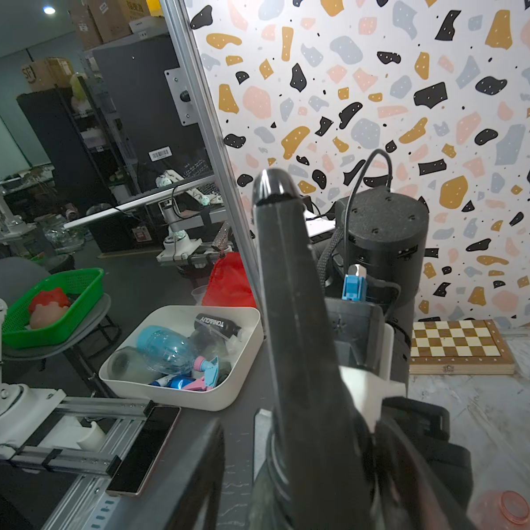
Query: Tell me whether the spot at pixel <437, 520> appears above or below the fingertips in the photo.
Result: Below.
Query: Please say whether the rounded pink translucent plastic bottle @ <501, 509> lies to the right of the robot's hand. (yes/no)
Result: Yes.
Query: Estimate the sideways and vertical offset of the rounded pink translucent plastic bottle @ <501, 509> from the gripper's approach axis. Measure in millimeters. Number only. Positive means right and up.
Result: (222, -285)
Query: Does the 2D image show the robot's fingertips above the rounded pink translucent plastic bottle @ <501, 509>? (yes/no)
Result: Yes.
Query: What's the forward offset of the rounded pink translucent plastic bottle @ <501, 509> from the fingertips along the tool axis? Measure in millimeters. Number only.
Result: 120
